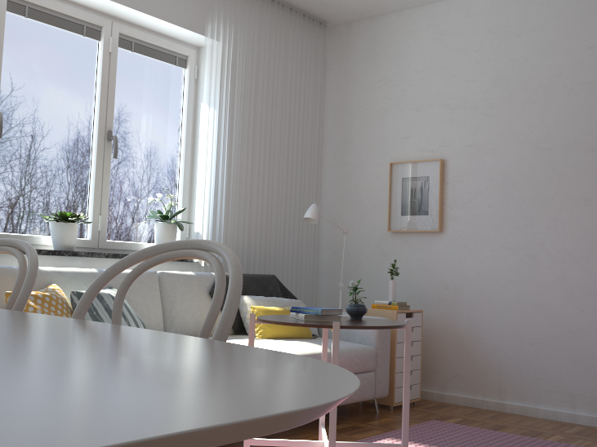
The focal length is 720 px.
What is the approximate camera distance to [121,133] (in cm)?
469

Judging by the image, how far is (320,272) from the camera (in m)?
5.85

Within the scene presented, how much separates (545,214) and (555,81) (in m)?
0.88

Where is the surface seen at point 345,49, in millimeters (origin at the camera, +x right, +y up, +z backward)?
(385, 1416, -5862)

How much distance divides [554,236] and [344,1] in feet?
7.58

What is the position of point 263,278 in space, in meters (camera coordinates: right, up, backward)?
(-0.24, -0.37, -4.86)

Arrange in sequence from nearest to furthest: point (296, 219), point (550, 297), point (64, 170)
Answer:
point (64, 170) < point (550, 297) < point (296, 219)

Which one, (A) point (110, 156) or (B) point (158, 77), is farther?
(B) point (158, 77)

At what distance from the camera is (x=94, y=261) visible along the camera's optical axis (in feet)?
13.8

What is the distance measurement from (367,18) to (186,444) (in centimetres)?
564

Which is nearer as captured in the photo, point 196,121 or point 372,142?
point 196,121

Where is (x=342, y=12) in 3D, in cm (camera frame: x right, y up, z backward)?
(35, 165, -565)

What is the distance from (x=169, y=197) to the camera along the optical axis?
15.6 feet

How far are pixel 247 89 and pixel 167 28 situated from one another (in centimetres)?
70

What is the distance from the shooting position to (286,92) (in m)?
5.45

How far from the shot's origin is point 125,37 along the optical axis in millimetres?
4701

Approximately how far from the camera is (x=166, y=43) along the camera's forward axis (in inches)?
195

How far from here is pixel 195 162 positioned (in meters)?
5.11

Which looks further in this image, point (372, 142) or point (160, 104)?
point (372, 142)

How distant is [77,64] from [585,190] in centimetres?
326

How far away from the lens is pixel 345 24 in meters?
5.88

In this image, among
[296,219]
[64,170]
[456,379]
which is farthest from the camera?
[296,219]

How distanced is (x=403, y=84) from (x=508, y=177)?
1134mm
